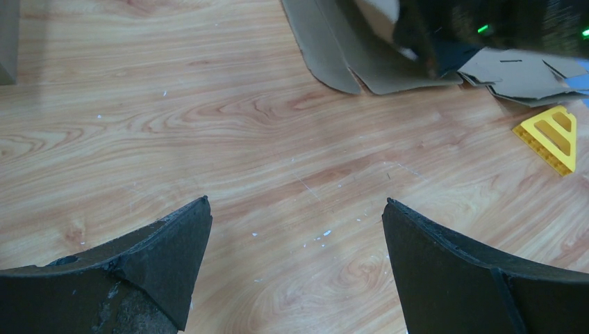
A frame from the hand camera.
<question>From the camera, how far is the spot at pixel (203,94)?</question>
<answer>Approximately 12.7in.</answer>
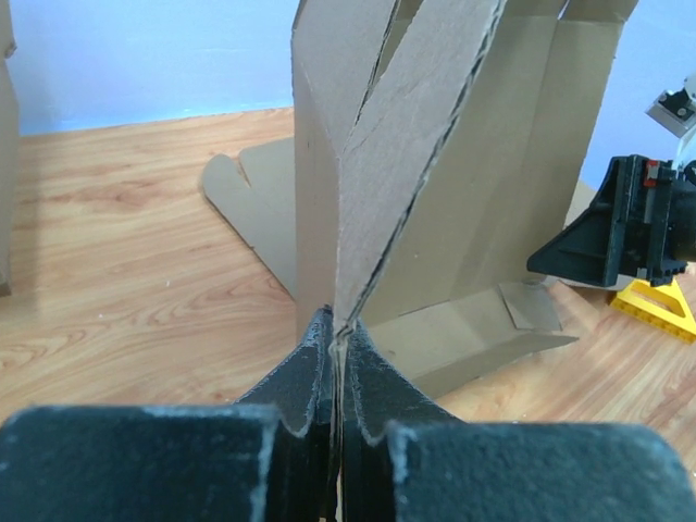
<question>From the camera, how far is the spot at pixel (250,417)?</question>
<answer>Approximately 1.3in.</answer>
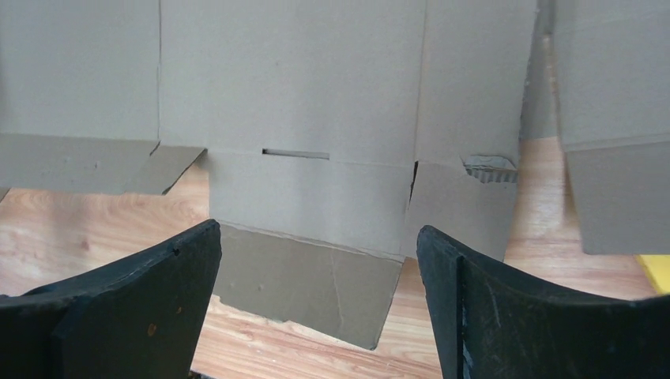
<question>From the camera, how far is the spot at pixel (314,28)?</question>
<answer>Approximately 9.6in.</answer>
